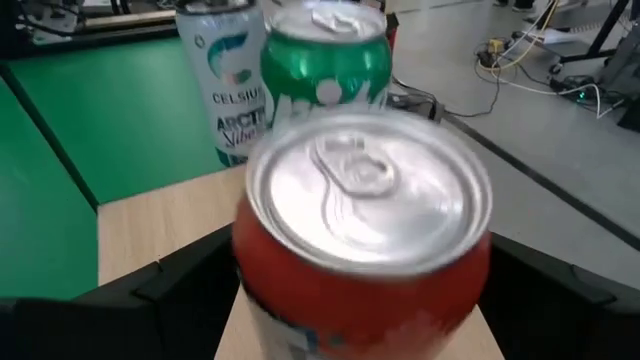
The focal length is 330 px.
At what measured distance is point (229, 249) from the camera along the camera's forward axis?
3.50 inches

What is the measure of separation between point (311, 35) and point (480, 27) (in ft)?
11.96

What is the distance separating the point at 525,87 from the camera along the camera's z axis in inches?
89.02

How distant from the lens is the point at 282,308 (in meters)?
0.07

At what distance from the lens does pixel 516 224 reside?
1.35 meters

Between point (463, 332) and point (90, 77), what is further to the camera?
point (90, 77)

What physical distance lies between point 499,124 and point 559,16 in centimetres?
166.5

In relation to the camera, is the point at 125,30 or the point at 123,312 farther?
the point at 125,30

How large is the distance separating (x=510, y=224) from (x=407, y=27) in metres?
2.47

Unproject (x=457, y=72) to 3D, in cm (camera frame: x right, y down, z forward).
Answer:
(101.1, -82.0, 244.1)

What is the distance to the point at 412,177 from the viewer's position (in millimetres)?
78

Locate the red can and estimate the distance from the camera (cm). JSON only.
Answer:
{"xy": [365, 230], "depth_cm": 6.9}

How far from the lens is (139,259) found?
0.19 m

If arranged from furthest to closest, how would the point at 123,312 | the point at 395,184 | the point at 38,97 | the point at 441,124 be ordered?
the point at 441,124, the point at 38,97, the point at 395,184, the point at 123,312

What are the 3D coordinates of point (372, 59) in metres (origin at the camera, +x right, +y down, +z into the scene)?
(0.021, -0.053, 0.142)

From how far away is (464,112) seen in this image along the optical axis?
6.624 ft

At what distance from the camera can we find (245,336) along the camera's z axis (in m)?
0.16
